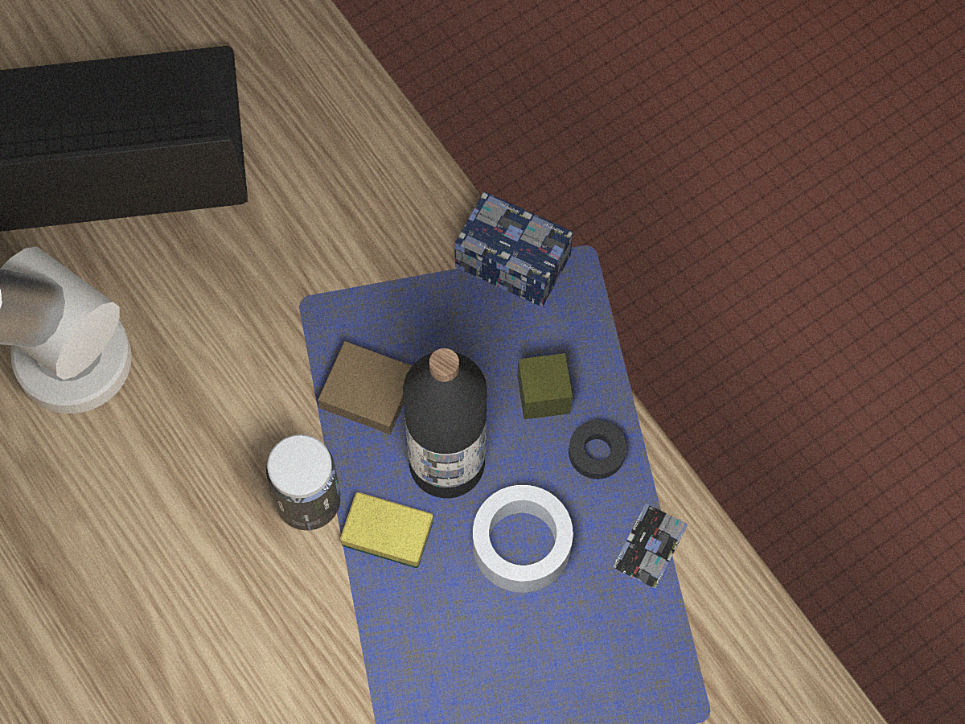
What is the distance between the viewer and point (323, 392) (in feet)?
7.342

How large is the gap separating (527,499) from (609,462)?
0.375 ft

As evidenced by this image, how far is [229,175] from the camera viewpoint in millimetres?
2262

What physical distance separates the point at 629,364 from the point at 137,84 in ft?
3.026

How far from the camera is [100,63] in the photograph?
7.935 ft

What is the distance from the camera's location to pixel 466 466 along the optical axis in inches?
84.00

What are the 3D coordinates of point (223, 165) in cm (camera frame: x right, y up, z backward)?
(-29.9, 22.7, -222.8)

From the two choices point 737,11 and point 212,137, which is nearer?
point 212,137

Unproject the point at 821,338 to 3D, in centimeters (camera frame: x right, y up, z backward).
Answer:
(52.2, 3.7, -297.5)

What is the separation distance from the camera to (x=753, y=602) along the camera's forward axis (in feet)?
7.150

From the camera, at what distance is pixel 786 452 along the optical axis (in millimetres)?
2905

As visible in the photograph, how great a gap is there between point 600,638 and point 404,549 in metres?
0.240

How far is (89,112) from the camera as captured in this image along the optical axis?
239.2 cm

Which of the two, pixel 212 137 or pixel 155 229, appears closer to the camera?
pixel 212 137

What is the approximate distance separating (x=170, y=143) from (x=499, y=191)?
983 millimetres

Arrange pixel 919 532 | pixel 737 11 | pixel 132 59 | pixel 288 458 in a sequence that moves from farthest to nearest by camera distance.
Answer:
pixel 737 11
pixel 919 532
pixel 132 59
pixel 288 458

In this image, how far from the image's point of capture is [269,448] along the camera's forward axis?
7.359 feet
